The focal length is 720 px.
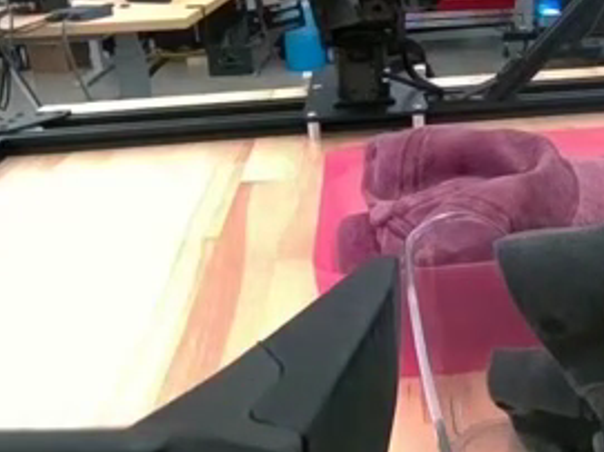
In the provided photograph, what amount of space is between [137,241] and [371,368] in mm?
528

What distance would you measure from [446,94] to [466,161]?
1.112 feet

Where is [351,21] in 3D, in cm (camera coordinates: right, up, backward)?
(3.8, 15.9, -55.2)

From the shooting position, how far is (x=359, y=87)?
0.74 m

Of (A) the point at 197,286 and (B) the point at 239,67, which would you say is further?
(B) the point at 239,67

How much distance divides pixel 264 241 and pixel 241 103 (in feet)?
1.03

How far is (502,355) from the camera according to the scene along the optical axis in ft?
0.97

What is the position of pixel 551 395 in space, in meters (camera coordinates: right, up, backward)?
(0.098, -0.067, -0.276)

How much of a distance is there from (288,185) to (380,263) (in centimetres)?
56.9

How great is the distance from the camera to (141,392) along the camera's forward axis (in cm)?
42.0

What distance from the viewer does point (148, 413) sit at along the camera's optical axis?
0.40 metres

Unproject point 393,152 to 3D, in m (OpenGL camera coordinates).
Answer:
(0.064, 0.051, -0.500)

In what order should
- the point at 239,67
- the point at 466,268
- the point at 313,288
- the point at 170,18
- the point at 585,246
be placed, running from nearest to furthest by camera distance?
the point at 585,246
the point at 466,268
the point at 313,288
the point at 170,18
the point at 239,67

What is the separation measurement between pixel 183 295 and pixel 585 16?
51.4 centimetres

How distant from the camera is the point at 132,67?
2581mm

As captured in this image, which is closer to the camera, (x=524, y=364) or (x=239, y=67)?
(x=524, y=364)

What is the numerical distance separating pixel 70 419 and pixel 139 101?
1.846 ft

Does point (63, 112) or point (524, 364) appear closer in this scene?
point (524, 364)

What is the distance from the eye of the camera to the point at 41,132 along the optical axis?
83.9cm

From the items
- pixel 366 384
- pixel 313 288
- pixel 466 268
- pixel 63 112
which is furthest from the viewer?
pixel 63 112

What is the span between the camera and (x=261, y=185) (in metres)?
0.68

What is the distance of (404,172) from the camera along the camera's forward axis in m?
0.48

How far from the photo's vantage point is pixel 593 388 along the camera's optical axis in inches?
9.95
